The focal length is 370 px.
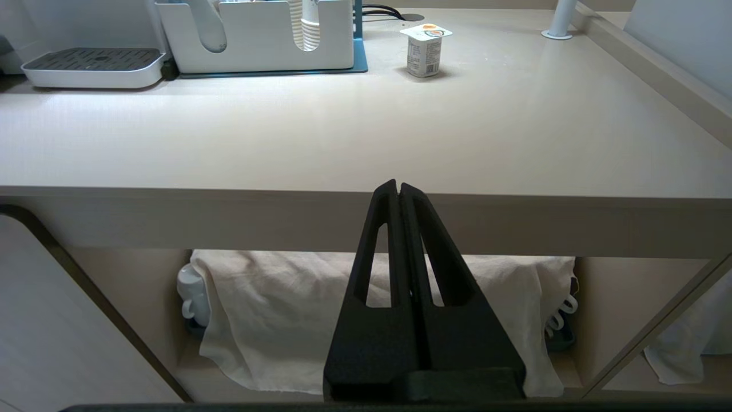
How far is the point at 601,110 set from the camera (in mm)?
501

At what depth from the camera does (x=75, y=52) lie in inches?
22.97

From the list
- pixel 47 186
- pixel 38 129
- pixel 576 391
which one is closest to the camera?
pixel 47 186

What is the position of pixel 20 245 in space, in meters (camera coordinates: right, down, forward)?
(-0.408, 0.042, 0.433)

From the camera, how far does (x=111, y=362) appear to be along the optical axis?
65.0cm

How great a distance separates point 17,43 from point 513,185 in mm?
735

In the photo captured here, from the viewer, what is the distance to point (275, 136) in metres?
0.452

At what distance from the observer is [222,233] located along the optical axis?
423 millimetres

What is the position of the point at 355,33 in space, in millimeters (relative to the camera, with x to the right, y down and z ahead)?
(-21, -329, 692)

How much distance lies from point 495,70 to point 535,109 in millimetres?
133

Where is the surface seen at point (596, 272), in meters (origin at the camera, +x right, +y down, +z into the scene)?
(0.419, 0.115, 0.675)

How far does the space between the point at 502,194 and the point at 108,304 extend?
571mm

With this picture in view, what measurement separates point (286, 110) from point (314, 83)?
0.089 metres

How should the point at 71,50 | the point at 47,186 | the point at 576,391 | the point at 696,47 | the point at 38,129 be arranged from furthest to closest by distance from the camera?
the point at 576,391 → the point at 71,50 → the point at 696,47 → the point at 38,129 → the point at 47,186

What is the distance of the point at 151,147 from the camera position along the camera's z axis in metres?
0.435

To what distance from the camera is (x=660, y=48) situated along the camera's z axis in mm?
589

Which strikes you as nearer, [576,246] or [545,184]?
[545,184]

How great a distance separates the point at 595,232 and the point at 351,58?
0.421m

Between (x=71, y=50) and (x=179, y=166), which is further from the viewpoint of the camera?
(x=71, y=50)

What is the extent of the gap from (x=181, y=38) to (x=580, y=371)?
3.003 feet

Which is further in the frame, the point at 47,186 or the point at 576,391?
the point at 576,391

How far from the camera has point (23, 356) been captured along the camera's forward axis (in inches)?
25.27

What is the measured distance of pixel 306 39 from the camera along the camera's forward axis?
0.565 metres
